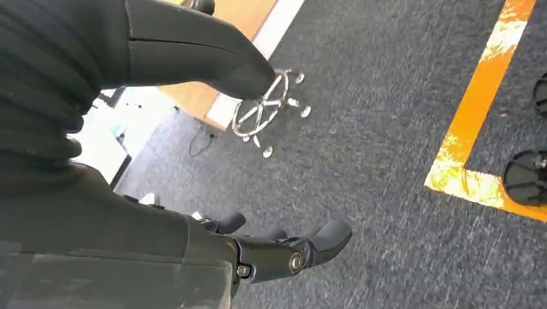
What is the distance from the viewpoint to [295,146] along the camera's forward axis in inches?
37.06

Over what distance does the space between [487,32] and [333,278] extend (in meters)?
0.670

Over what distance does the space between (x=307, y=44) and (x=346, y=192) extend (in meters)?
0.699

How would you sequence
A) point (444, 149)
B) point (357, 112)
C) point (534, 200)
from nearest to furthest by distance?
point (534, 200) → point (444, 149) → point (357, 112)

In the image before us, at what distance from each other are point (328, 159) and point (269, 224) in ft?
0.899

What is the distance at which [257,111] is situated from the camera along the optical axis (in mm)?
1147

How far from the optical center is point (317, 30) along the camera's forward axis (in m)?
1.137

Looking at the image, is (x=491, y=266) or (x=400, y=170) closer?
(x=491, y=266)

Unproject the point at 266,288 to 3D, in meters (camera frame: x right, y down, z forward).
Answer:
(-0.020, 0.367, 0.770)

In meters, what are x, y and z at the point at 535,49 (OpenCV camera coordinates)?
(0.520, -0.214, 0.552)

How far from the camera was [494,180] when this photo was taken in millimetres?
509

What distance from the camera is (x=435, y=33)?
0.732 meters

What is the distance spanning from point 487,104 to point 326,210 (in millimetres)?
430

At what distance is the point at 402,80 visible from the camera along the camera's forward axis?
2.451ft

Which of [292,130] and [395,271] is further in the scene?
[292,130]

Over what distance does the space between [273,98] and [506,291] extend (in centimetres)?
90.1

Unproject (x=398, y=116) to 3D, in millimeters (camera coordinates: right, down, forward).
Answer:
(319, -101, 708)

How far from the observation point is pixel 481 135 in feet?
1.823

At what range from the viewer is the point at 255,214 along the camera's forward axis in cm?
94.2

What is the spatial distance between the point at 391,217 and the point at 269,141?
0.552 metres

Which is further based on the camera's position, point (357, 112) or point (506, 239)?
point (357, 112)

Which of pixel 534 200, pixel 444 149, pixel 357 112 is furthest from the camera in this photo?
pixel 357 112

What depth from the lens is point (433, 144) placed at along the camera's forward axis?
61.7cm
